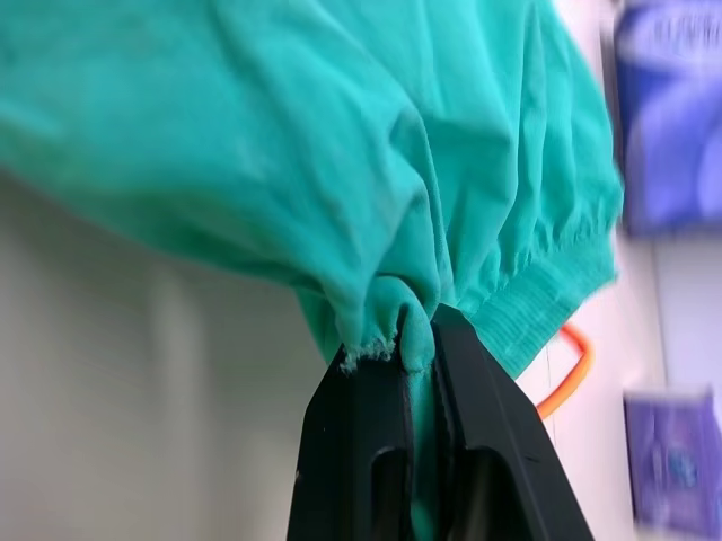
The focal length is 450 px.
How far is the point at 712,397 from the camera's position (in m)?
0.37

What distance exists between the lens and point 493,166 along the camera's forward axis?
104 millimetres

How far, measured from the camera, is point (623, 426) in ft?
1.30

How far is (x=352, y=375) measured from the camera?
68 millimetres

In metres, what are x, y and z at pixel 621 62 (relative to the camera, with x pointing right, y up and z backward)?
(0.265, 0.208, -0.437)

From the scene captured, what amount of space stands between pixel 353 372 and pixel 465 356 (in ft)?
0.06

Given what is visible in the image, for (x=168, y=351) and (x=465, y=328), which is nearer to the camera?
(x=465, y=328)

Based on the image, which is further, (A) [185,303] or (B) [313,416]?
(A) [185,303]

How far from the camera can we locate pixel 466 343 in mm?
74

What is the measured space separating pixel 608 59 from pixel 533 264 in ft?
1.46

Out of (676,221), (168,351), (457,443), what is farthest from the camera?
(676,221)

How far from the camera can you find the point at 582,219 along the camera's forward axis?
13.6cm

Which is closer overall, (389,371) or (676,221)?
(389,371)

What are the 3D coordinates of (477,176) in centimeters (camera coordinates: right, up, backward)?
(2.9, 2.2, -10.4)

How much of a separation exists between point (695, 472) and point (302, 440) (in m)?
0.44

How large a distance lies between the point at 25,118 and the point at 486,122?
0.09 metres

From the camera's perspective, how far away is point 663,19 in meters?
0.41

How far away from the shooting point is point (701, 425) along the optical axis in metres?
0.36

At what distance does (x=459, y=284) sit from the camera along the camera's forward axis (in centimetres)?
10.9

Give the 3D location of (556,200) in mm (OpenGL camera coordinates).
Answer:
(60, 21, -132)

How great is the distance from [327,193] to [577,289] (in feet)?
0.32

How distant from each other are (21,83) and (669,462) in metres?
0.48

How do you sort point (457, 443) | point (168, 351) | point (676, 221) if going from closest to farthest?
point (457, 443), point (168, 351), point (676, 221)
